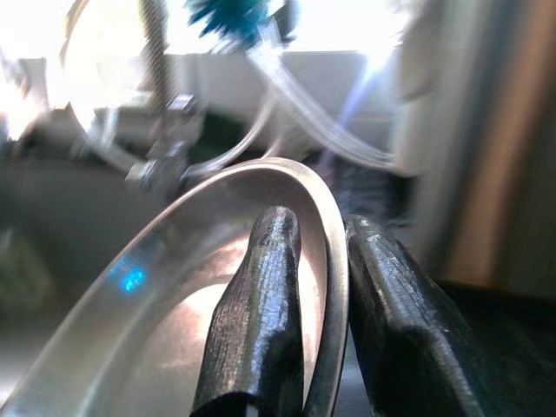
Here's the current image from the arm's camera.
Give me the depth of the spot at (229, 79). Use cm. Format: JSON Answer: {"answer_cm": 40.1}
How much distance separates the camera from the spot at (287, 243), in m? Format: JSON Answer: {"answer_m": 0.079}
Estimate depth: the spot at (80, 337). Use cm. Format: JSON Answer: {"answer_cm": 19.6}
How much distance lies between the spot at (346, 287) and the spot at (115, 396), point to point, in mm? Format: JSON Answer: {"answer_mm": 168}
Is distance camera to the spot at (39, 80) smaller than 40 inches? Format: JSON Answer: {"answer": true}
